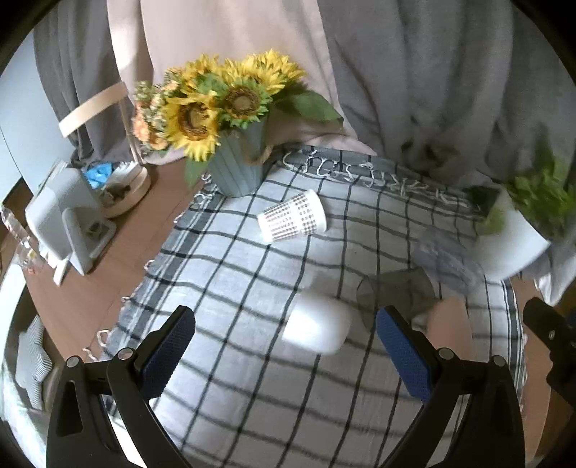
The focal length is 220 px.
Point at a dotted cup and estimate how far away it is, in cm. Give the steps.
Position in the image: (292, 220)
Opposite edges: (260, 230), (323, 208)
Apparent size = √((323 − 260)² + (230 − 208)²) = 67 px
Actual size ≈ 9.7 cm
Depth = focal length × actual size / apparent size = 220 × 9.7 / 67 = 31.9 cm
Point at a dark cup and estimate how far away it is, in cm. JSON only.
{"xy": [394, 295], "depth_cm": 27.4}
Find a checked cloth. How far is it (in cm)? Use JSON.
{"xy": [234, 378], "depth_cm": 23.4}
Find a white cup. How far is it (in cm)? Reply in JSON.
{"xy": [318, 329], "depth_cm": 21.7}
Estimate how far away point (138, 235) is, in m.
0.390
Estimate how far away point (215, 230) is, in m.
0.377
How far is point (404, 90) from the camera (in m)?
0.265
